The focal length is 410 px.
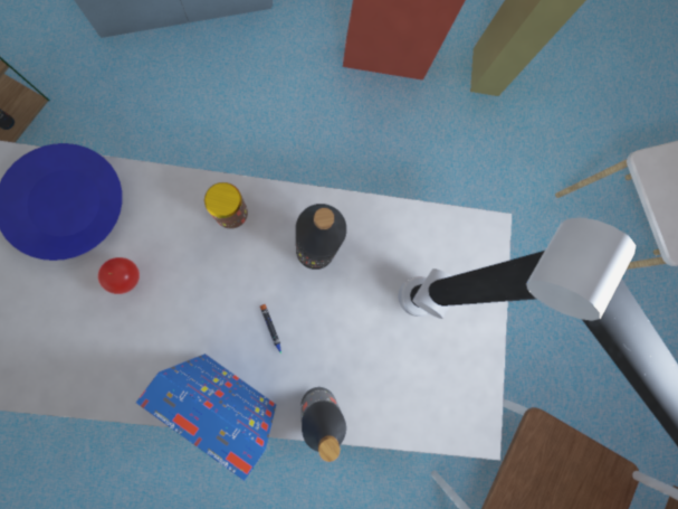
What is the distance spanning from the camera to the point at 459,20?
2.054 meters

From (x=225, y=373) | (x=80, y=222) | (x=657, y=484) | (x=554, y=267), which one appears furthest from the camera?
(x=657, y=484)

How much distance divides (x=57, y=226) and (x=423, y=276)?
0.798 meters

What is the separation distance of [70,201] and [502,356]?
1.010 meters

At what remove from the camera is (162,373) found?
584mm

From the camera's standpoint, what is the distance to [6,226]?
0.852 metres

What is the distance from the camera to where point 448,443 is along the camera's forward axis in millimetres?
893

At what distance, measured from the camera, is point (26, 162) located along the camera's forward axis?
0.876m

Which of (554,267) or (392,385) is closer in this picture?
(554,267)

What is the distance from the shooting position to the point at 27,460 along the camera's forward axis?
157.7 centimetres

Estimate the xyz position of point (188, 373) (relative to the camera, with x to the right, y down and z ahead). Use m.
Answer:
(-0.243, 0.192, 0.664)

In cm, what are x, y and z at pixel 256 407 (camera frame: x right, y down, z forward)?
(-14.9, 27.6, 74.2)

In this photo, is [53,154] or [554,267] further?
[53,154]

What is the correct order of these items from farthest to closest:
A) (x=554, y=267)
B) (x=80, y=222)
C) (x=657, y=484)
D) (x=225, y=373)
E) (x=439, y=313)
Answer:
(x=657, y=484) → (x=80, y=222) → (x=225, y=373) → (x=439, y=313) → (x=554, y=267)

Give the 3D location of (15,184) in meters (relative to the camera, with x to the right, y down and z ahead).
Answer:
(-0.691, -0.150, 0.870)

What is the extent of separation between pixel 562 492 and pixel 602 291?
50.23 inches

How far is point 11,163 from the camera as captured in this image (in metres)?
0.889

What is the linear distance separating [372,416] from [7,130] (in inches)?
75.87

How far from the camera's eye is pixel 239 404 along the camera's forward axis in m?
0.692

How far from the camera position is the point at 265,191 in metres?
0.936

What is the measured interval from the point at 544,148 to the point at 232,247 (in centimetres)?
171.3

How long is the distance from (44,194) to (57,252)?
0.137 m

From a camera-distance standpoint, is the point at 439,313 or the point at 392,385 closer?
the point at 439,313
